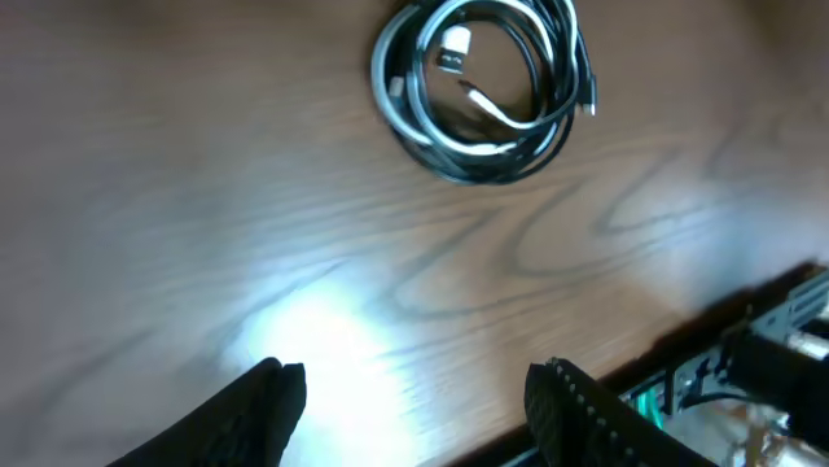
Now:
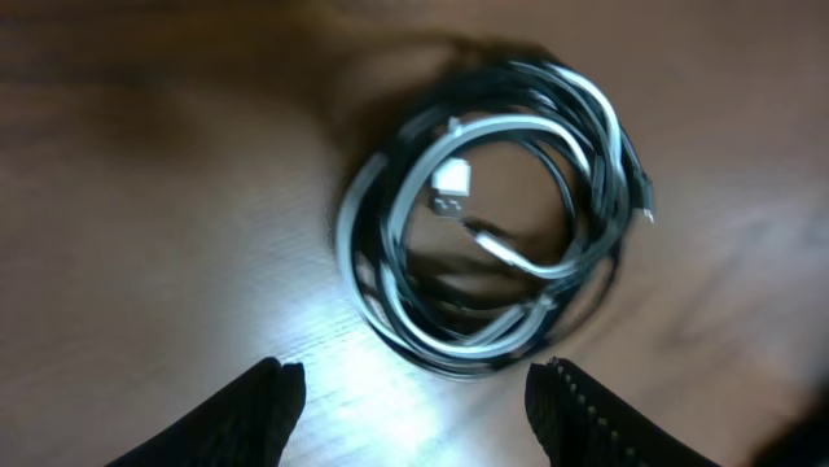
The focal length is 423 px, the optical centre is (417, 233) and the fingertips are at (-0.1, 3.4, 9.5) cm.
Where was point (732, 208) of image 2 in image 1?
[658, 128]
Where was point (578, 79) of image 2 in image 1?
out of view
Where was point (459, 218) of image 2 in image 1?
[459, 77]
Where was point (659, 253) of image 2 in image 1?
[596, 148]
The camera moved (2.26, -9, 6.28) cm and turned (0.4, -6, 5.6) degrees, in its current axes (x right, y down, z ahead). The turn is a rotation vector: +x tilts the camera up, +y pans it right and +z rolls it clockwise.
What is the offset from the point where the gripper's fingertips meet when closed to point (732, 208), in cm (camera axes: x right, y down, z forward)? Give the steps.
Match in image 1: (658, 128)
Lens distortion: small
Without the rotation = (658, 128) rotated by (-0.4, 6, -5.6) degrees = (708, 97)
Disparity in y = 97 - 208 = -111 px
Pixels from centre = 97 - 233 = -136 px
Depth = (focal length * move down - pixels from centre * move ahead) / disparity = (423 * (-9) - (-136) * 6.28) / (-111) = (-3807 - (-854.08)) / (-111) = -2952.92 / (-111) = 26.6 cm
Right of the camera ≈ 20.1 cm
Down from the camera ≈ -1.6 cm
From the fingertips = (right, down, depth) - fingertips = (20.1, -1.6, 26.6) - (-0.1, 3.4, 9.5) = (20.2, -5.0, 17.1) cm
Between the fingers? no
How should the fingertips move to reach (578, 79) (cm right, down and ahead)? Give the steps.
Match in image 1: out of view, so can't triangulate
Depth ≈ 18.5 cm
Right of the camera = (x - centre x) * depth / focal length = (578 - 417) * 18.5 / 423 = 7.0 cm
Down from the camera = (y - centre y) * depth / focal length = (79 - 233) * 18.5 / 423 = -6.7 cm
From the fingertips = (right, down, depth) - fingertips = (7.0, -6.7, 18.5) - (-0.1, 3.4, 9.5) = (7.1, -10.1, 9.0) cm
Between the fingers? no
